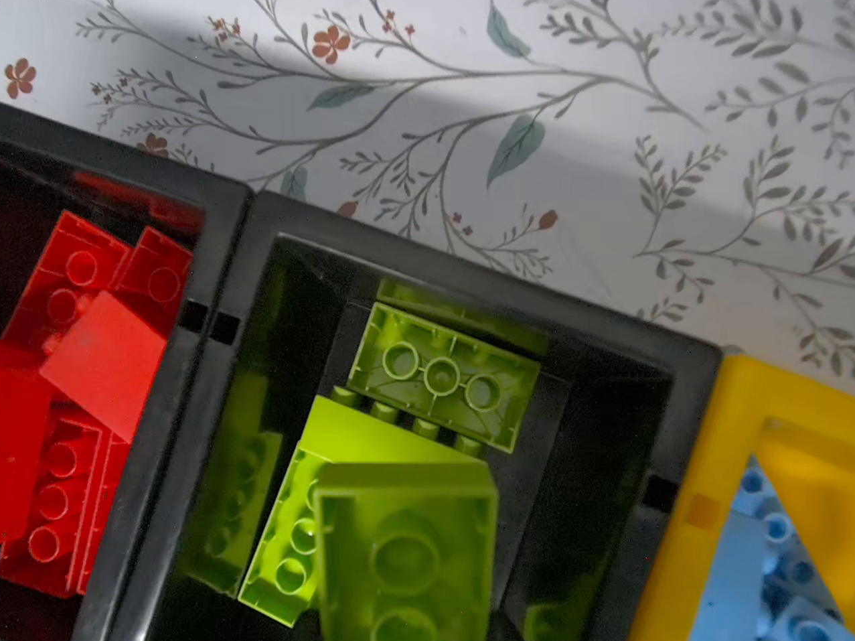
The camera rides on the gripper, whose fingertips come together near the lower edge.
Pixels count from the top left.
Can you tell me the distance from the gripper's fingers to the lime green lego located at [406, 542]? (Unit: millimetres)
28

